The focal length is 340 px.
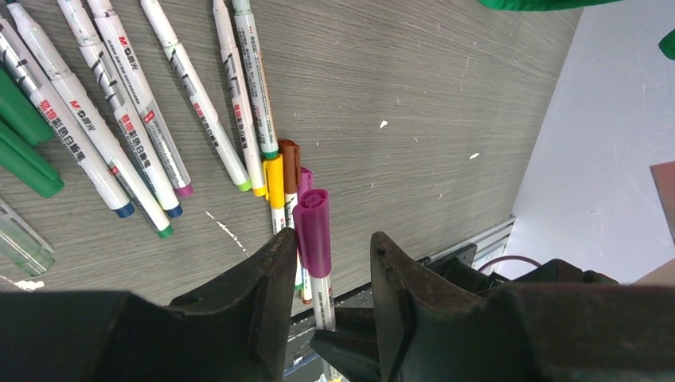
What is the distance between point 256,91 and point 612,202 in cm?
70.7

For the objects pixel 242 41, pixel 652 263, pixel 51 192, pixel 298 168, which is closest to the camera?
pixel 51 192

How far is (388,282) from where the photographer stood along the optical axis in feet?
0.29

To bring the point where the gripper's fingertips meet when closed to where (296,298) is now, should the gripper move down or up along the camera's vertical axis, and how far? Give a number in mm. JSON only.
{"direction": "down", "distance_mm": 83}

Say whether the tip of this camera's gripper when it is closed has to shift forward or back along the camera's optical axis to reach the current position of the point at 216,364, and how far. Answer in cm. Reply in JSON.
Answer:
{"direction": "back", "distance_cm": 9.2}

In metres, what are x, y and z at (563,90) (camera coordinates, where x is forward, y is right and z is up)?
(0.662, 0.440, 0.200)

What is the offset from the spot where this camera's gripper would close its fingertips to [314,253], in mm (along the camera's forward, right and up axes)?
(-9, -7, -7)

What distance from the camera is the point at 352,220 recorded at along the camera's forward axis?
35.0 centimetres

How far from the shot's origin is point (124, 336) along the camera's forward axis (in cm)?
3.5

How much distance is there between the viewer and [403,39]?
30.8cm

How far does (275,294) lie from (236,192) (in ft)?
0.53

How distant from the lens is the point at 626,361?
30mm

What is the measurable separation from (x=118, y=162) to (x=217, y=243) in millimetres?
91

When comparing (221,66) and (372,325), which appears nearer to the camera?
(372,325)

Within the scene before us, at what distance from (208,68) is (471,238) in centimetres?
54.8

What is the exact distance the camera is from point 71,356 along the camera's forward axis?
0.099 ft

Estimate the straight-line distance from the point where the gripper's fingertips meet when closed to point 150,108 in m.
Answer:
0.12

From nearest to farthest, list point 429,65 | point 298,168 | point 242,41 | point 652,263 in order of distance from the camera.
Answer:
point 242,41
point 298,168
point 429,65
point 652,263

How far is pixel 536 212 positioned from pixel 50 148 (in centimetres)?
80.5

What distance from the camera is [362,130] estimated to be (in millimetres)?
312

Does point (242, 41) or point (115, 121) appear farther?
point (242, 41)

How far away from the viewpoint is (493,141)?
21.07 inches

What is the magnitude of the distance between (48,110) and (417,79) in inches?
11.56

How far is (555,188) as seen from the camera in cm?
69.7

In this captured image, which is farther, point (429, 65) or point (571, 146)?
point (571, 146)

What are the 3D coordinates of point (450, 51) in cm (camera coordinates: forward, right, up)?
(36.7, 12.1, 15.2)

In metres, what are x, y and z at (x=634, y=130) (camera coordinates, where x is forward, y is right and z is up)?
(0.596, 0.522, 0.111)
